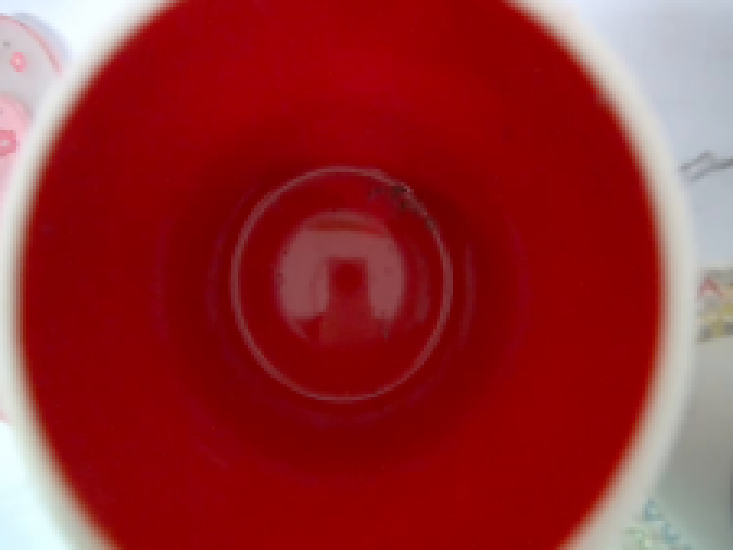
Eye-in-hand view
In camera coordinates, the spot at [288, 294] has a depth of 115 mm.
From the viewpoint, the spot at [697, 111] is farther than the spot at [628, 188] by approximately 87 mm.
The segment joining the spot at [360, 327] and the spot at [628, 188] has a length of 85 mm.
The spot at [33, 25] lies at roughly 116 mm from the camera.
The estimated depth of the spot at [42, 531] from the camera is 116 mm.
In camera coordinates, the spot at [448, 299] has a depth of 117 mm.
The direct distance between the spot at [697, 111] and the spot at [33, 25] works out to 257 mm.
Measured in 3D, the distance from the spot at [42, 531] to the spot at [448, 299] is 171 mm.
